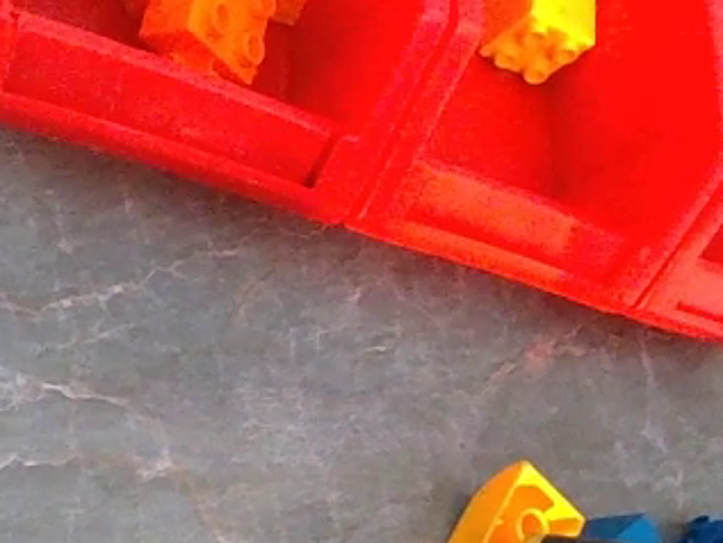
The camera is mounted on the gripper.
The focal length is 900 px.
- At what distance from the camera does the point at [468, 35] appear, in cm?
- The point at [468, 35] appears at a camera distance of 25.7 cm.
- At what distance from the camera does the point at [703, 411] appear, in cm?
- The point at [703, 411] appears at a camera distance of 38.9 cm.
- At what distance from the camera does the point at [610, 407] appear, in cm?
- The point at [610, 407] appears at a camera distance of 35.9 cm.
